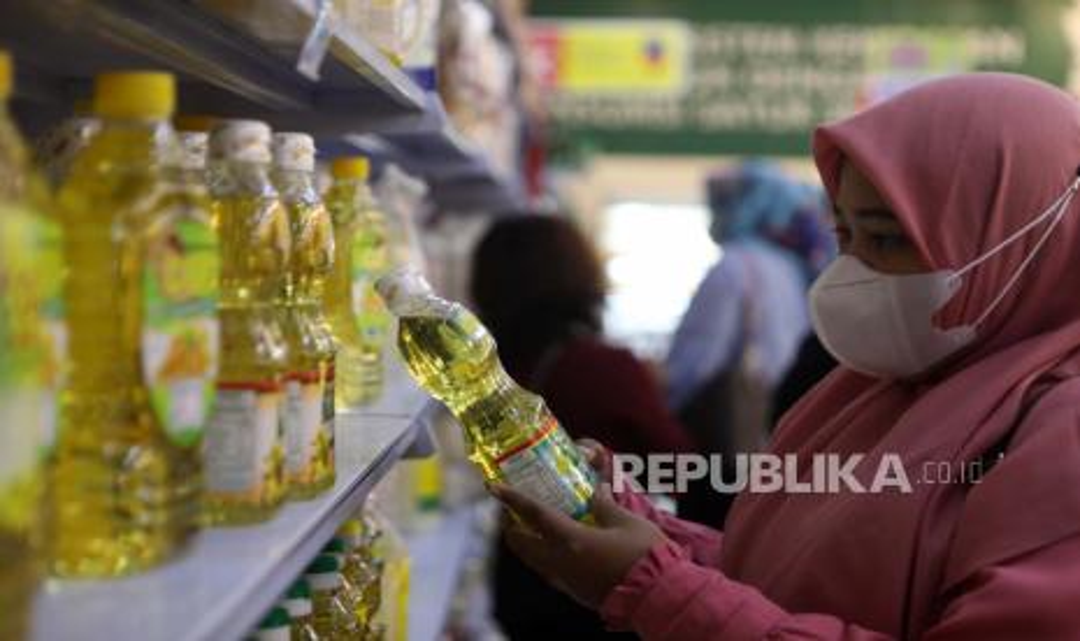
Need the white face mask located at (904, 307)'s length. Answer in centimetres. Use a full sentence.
Measured end to end, the white face mask located at (904, 307) is approximately 22 centimetres.
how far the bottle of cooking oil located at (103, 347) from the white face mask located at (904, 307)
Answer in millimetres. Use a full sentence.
A straight line from the bottle of cooking oil located at (103, 347) to the white face mask located at (904, 307) would be 608 millimetres long.
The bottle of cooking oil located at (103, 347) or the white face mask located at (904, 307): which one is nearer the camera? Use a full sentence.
Looking at the bottle of cooking oil located at (103, 347) and the white face mask located at (904, 307), what sits nearer the lens is the bottle of cooking oil.
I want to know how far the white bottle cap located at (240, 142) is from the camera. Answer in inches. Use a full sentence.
Along the camera's viewing axis, the white bottle cap located at (240, 142) is 46 inches out.
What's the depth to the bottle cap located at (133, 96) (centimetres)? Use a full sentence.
The depth of the bottle cap located at (133, 96) is 102 centimetres.
